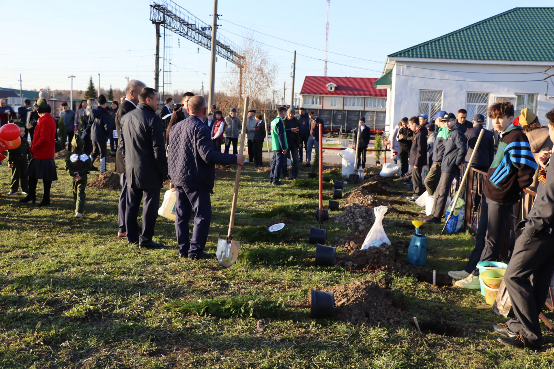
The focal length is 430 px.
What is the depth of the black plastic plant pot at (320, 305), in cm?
381.4
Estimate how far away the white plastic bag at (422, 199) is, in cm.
929.7
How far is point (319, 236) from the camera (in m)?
6.176
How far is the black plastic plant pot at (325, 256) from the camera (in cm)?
526.6
